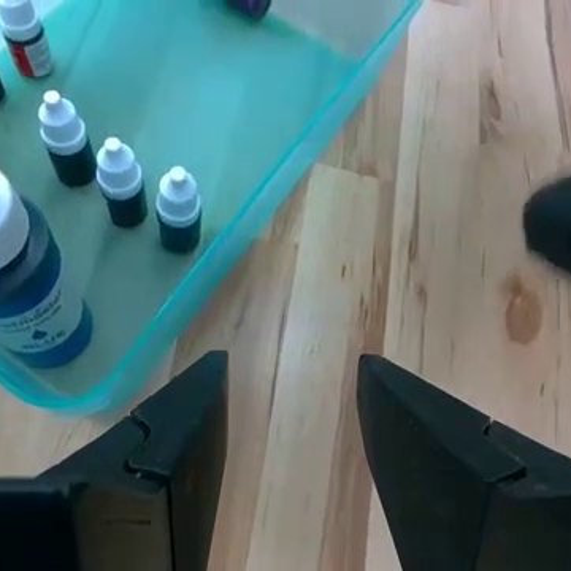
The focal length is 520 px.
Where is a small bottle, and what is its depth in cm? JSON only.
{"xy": [180, 205], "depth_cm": 20.6}
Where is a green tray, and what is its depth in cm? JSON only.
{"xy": [226, 92], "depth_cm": 27.5}
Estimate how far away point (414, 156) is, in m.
0.273
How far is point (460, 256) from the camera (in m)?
0.251
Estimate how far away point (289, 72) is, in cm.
28.6
